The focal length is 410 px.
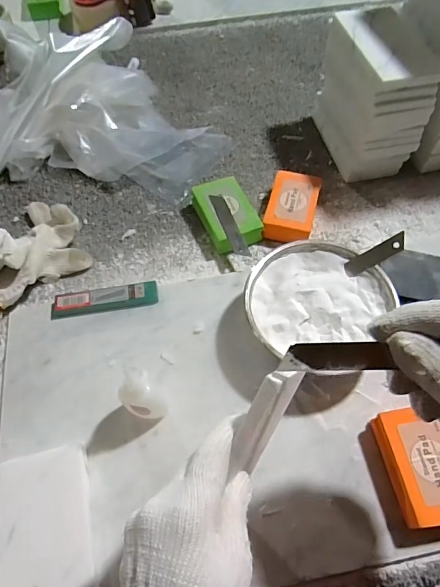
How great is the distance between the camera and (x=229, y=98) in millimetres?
676

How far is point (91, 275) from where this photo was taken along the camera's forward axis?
49.8 centimetres

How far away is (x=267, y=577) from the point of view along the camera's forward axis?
33.3 centimetres

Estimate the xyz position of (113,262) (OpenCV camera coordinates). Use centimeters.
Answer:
(-13.1, -3.9, 50.9)

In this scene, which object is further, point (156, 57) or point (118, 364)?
point (156, 57)

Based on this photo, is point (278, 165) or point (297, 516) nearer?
point (297, 516)

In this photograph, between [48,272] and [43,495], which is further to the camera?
[48,272]

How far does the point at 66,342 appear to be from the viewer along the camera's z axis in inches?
17.51

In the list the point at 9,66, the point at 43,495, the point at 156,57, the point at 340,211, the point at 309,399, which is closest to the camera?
the point at 43,495

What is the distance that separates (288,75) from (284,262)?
432 mm

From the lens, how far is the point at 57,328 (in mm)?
454

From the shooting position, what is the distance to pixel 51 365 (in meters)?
0.43

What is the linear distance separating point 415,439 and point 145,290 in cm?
30.3

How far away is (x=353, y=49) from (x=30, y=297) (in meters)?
0.48

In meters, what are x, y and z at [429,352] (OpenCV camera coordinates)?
(0.119, 0.034, 0.235)

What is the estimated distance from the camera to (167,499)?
9.62 inches

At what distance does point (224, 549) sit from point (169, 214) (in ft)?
1.32

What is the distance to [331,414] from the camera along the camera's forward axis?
40.1cm

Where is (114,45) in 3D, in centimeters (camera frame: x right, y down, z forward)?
(-15.9, -37.4, 62.5)

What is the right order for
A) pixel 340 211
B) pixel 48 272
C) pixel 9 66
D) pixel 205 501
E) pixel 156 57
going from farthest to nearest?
pixel 156 57 > pixel 9 66 > pixel 340 211 > pixel 48 272 > pixel 205 501

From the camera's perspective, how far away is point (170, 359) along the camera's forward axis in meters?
0.43

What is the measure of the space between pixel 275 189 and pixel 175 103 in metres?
0.27

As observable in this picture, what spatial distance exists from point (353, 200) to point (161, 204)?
10.15 inches
